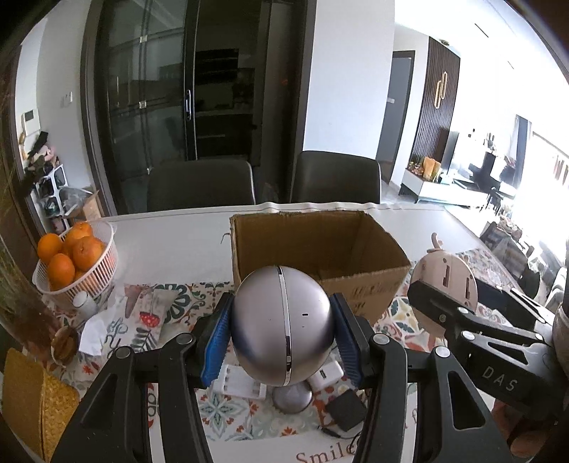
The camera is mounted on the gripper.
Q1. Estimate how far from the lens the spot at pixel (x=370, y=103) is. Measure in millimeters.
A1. around 1218 mm

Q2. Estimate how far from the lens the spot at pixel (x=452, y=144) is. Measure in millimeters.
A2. around 2204 mm

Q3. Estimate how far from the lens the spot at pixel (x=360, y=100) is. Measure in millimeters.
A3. around 1198 mm

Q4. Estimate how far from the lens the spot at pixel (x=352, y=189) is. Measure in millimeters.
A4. around 857 mm

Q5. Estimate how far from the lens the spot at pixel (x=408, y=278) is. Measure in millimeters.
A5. around 452 mm

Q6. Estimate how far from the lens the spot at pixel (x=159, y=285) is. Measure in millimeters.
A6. around 389 mm

